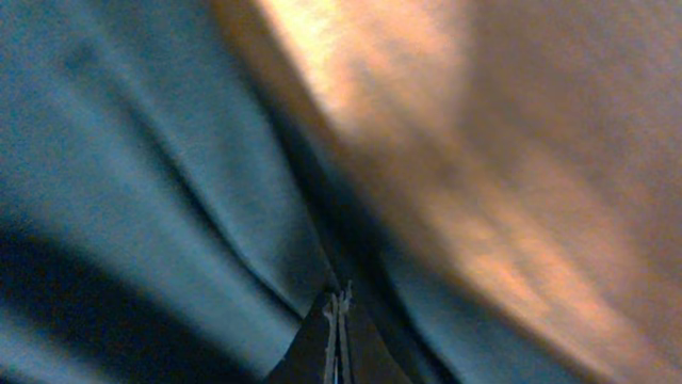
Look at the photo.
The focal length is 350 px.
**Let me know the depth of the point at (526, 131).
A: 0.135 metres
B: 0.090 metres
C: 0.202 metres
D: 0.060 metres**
A: 0.135 metres

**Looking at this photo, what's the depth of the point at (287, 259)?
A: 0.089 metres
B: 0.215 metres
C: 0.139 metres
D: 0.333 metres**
C: 0.139 metres

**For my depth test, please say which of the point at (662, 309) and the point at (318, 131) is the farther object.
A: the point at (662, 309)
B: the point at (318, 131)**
A: the point at (662, 309)

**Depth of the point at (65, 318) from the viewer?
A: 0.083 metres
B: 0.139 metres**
B: 0.139 metres

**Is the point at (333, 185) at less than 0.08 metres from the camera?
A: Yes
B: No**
B: No

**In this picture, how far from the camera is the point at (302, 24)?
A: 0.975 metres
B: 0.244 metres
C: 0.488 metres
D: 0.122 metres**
D: 0.122 metres

